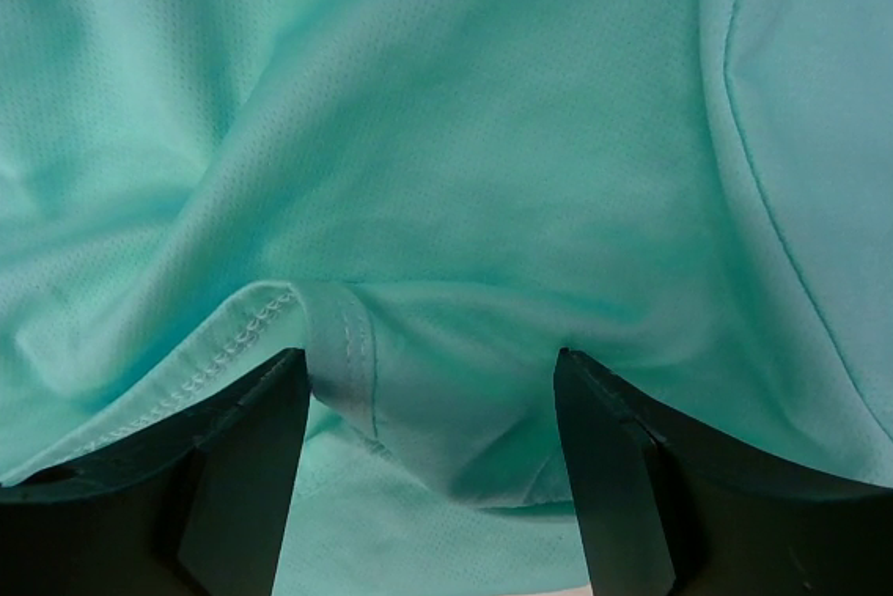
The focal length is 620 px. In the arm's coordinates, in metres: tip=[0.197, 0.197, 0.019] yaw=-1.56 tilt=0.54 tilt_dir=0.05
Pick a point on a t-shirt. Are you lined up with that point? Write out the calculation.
T-shirt: at (406, 109)
Spot straight below the gripper: (430, 361)
Offset right in the image ≈ -0.005 m
Offset up in the image ≈ 0.058 m
Image right, in the arm's axes = (cos(yaw), sin(yaw)) = (cos(-1.56), sin(-1.56)) = (0.011, -1.000)
Image up, in the arm's axes = (-sin(yaw), cos(yaw)) = (1.000, 0.011)
Move = offset right * image right + offset up * image up = -0.005 * (0.011, -1.000) + 0.058 * (1.000, 0.011) = (0.058, 0.006) m
Target = tip + move = (0.197, 0.197) + (0.058, 0.006) = (0.255, 0.203) m
Length of the move = sqrt(0.058^2 + 0.006^2) = 0.058 m
Lined up (within 0.02 m)? 0.058 >= 0.02, so no
